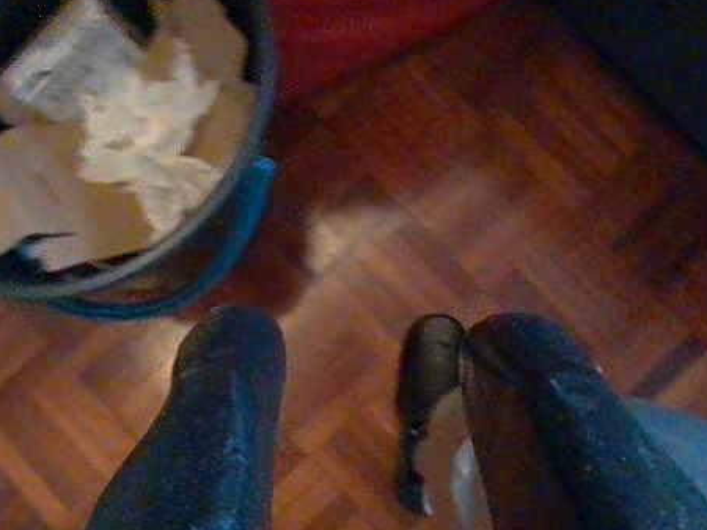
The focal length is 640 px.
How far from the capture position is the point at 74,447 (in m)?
0.64

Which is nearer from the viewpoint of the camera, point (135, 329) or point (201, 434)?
point (201, 434)

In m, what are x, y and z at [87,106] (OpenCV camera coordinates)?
(-0.239, -0.141, 0.560)

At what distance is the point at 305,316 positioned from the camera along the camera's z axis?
2.137ft

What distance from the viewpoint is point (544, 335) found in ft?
0.29

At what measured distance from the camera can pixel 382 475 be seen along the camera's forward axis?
63.0cm

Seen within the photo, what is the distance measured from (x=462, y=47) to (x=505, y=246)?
0.703ft

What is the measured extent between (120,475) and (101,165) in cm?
50.9

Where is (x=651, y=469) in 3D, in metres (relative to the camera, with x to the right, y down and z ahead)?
(0.030, 0.020, 0.063)

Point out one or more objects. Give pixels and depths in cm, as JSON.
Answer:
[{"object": "parquet floor", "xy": [575, 180], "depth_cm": 66.7}]

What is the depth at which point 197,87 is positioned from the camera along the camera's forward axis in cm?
52.1

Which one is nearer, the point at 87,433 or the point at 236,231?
the point at 236,231

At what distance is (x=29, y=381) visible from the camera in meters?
0.65

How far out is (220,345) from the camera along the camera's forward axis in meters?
0.08

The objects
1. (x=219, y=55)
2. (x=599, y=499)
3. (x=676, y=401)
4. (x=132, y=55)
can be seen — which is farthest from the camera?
(x=676, y=401)

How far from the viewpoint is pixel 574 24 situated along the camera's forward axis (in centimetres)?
67.8

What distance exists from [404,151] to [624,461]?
0.62 m

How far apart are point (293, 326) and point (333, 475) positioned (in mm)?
158
